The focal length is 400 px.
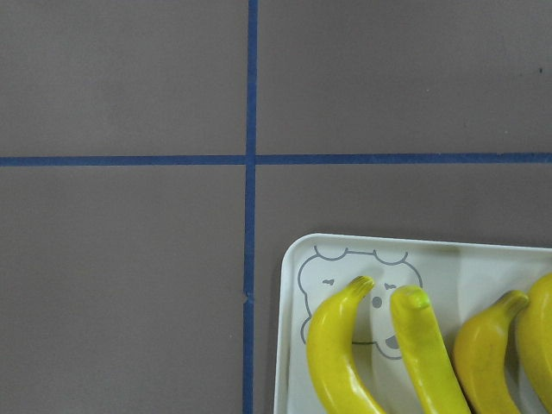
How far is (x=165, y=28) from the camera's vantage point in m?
0.430

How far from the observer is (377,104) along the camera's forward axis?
396 millimetres

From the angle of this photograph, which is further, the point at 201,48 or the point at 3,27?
the point at 3,27

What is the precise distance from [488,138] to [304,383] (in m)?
0.289

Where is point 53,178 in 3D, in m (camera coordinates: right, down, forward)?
(-0.237, -0.032, 0.426)

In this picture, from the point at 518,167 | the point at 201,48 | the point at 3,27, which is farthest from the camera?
the point at 3,27

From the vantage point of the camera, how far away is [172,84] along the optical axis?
42.2 cm

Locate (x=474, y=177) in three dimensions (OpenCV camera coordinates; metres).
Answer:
(0.187, -0.030, 0.379)

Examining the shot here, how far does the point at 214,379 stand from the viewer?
1.267ft

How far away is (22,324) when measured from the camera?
413mm

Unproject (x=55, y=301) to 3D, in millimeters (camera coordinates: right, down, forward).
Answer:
(-227, 95, 412)

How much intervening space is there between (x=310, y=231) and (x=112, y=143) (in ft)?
0.747

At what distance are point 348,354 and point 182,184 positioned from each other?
0.227 metres

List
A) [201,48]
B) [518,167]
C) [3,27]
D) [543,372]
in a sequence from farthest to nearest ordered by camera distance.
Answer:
[3,27]
[201,48]
[518,167]
[543,372]

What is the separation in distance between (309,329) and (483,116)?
0.261m

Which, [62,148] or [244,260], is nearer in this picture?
[244,260]

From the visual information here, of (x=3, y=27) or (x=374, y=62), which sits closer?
(x=374, y=62)

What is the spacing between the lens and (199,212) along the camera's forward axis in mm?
405

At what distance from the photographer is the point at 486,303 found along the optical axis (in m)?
0.368

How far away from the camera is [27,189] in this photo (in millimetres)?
428

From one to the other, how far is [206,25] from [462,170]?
0.983 feet

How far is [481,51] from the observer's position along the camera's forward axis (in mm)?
390

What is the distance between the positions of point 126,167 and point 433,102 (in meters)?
0.316
